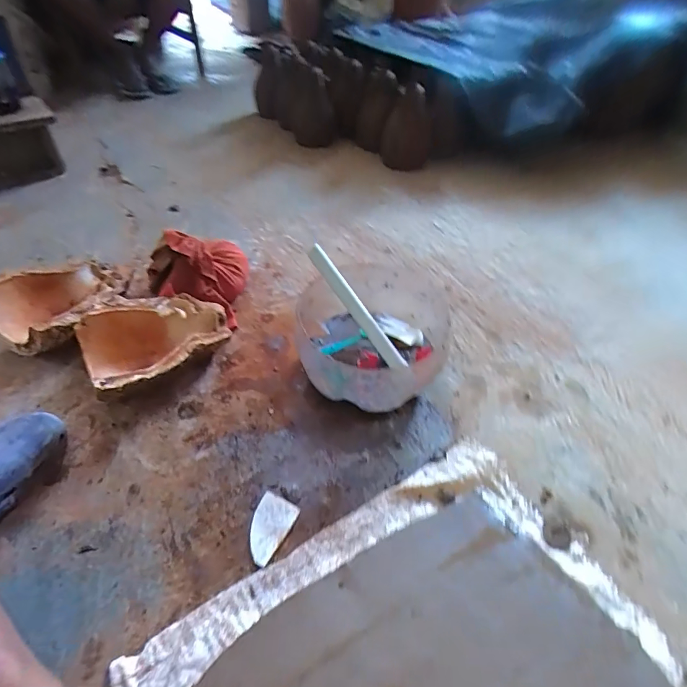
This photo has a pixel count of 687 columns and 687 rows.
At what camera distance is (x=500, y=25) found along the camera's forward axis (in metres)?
1.511

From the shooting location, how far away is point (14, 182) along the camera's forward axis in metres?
1.124

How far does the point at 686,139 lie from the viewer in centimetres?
122.3

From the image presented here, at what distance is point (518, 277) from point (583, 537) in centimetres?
56.2

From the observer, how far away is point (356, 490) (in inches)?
22.93

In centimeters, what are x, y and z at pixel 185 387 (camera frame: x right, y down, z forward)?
(-25.4, 7.0, 67.9)

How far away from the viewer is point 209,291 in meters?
0.785

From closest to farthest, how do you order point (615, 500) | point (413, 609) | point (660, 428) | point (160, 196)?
point (413, 609), point (615, 500), point (660, 428), point (160, 196)

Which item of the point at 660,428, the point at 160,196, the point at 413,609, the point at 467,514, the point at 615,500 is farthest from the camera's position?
the point at 160,196

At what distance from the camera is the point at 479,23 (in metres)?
1.460

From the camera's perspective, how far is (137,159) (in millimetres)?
1258

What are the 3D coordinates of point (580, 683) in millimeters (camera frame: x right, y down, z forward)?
(213, 306, 379)

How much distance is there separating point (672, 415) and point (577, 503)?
0.252 m

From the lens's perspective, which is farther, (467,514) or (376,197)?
(376,197)

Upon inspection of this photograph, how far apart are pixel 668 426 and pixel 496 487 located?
0.320 m

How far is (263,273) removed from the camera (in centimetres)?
89.9

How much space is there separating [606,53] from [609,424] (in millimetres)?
1054

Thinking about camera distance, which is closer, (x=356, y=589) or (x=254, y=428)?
(x=356, y=589)

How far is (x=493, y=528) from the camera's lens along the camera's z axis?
0.481 meters

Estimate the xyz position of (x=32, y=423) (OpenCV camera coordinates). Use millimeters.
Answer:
(-438, 112, 594)

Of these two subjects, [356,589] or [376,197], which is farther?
[376,197]

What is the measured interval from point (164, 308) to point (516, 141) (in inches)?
44.06

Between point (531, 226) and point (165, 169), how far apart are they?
1050 mm
